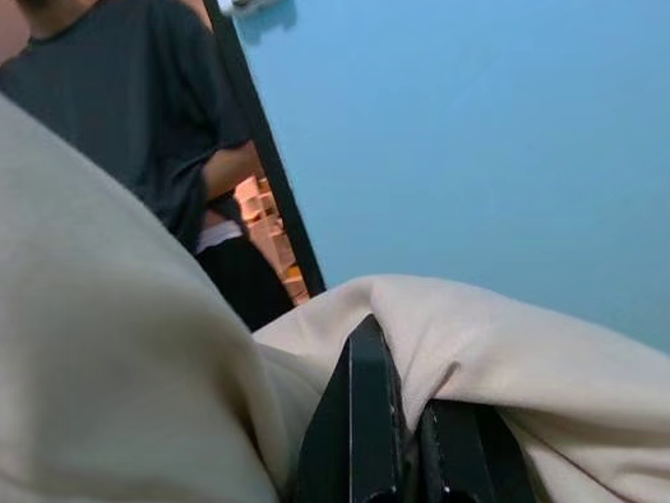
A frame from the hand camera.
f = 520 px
Prompt: which one closer to camera, the spot at pixel x=527, y=322 or the dark shirt seen at x=133, y=91?
Response: the spot at pixel x=527, y=322

Prompt: Distance of the spot at pixel x=372, y=4 from the lens?
Response: 40.8 centimetres

Prompt: please estimate depth for the spot at pixel x=199, y=84
Response: 90.0 centimetres

Prompt: How far from the camera would you say the spot at pixel x=341, y=435 is?
Response: 7.2 centimetres

Prompt: What's the z-distance of the spot at pixel x=498, y=494 from the camera?
Response: 6.8 centimetres

Prompt: I want to know how far the dark shirt seen at x=133, y=91 is from the spot at pixel x=527, y=322.
Response: 93.0 centimetres

